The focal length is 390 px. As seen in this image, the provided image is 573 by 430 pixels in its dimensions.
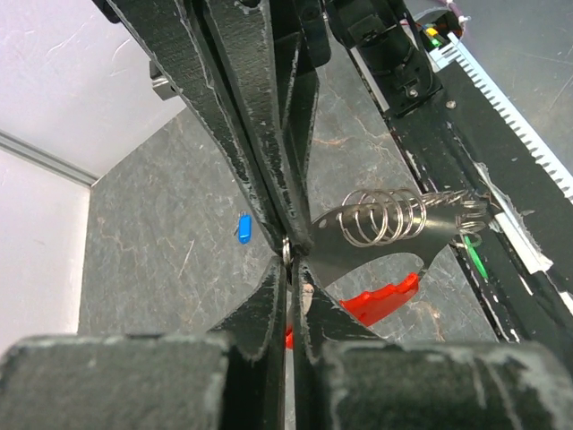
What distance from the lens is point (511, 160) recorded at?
40.9 cm

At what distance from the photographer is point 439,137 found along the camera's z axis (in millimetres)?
471

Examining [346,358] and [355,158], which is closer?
[346,358]

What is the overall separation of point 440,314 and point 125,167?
77.4 centimetres

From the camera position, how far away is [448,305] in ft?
1.291

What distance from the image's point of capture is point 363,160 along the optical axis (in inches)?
20.67

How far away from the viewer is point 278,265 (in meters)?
0.132

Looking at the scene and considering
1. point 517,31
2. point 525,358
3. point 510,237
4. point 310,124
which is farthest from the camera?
point 517,31

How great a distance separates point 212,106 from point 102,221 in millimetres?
862

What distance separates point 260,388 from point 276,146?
0.271 feet

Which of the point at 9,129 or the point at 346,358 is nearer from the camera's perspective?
the point at 346,358

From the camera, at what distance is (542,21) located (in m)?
0.449

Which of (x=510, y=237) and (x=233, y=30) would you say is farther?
(x=510, y=237)

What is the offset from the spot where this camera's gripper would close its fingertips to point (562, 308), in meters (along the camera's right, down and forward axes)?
(0.245, 0.065, 0.187)

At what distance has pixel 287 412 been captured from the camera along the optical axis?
0.220ft

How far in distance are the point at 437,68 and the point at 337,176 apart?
19.5 cm

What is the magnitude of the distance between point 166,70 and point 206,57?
0.012 metres

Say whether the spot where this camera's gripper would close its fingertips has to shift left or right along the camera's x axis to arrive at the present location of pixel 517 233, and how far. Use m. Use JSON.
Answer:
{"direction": "right", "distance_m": 0.230}

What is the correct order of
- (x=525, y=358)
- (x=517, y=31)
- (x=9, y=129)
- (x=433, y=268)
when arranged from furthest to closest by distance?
(x=9, y=129) > (x=517, y=31) > (x=433, y=268) > (x=525, y=358)

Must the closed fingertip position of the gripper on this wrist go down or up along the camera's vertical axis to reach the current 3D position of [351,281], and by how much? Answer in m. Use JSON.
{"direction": "down", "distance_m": 0.062}

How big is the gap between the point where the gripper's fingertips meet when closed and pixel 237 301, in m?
0.429

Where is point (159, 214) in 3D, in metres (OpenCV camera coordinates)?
(-0.246, -0.001, 0.757)

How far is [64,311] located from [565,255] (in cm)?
86.0

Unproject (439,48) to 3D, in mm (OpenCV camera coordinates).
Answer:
(209, -227, 522)

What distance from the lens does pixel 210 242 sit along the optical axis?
25.22 inches

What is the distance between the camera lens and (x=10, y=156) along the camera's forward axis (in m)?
0.872

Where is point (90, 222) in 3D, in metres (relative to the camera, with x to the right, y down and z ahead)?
(-0.458, 0.018, 0.912)
